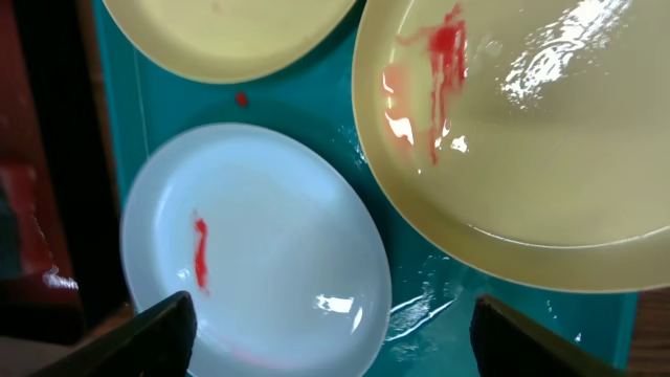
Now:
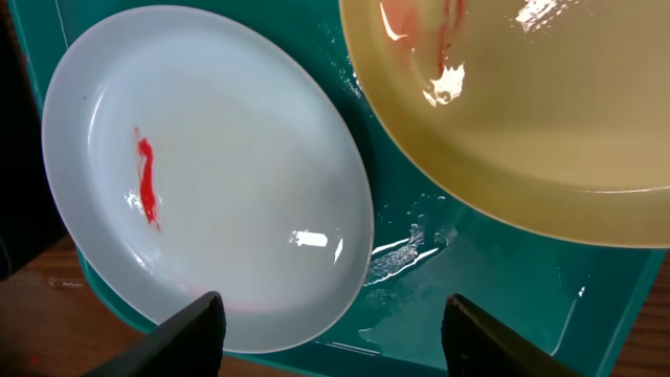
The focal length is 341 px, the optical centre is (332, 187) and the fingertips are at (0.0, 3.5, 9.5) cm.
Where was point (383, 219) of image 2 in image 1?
[399, 279]
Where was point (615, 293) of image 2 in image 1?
[604, 337]
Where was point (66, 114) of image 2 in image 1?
[143, 203]
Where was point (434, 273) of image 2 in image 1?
[447, 326]
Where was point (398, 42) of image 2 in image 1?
[399, 140]
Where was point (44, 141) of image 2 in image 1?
[125, 224]
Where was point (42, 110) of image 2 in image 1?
[124, 200]
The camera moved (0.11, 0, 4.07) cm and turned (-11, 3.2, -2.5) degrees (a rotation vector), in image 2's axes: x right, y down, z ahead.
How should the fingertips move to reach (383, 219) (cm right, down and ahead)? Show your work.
In image 1: (399, 279)
Lens distortion: small
Without the rotation = (399, 279) rotated by (11, -3.2, 2.5) degrees = (375, 213)
Shift in x = 375 − 383 = -8 px, too small to triangulate
Depth ≈ 17.2 cm
Right of the camera = (x − centre x) × depth ÷ focal length = (383 − 332) × 17.2 ÷ 341 = 2.6 cm
Down from the camera = (y − centre y) × depth ÷ focal length = (219 − 187) × 17.2 ÷ 341 = 1.6 cm
Offset = (right, down, depth) − fingertips = (2.6, 1.6, 17.2) − (0.0, 3.5, 9.5) = (2.6, -1.9, 7.7) cm
Would closing now pinch that exact spot? no
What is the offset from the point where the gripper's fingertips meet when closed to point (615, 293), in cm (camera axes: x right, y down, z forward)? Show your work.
In image 1: (604, 337)
Lens distortion: small
Without the rotation = (604, 337) rotated by (11, -3.2, 2.5) degrees = (554, 270)
Shift in x = 554 − 615 = -61 px
Pixels from centre = 554 − 332 = 222 px
Depth = (focal length × move right − pixels from centre × move ahead) ÷ shift = (341 × 0.11 − 222 × 4.07) ÷ (-61) = (37.51 − 903.54) ÷ (-61) = -866.03 ÷ (-61) = 14.2 cm
Right of the camera ≈ 12.0 cm
Down from the camera ≈ 4.5 cm
Offset = (right, down, depth) − fingertips = (12.0, 4.5, 14.2) − (0.0, 3.5, 9.5) = (12.0, 1.0, 4.7) cm
Would closing now pinch that exact spot? no
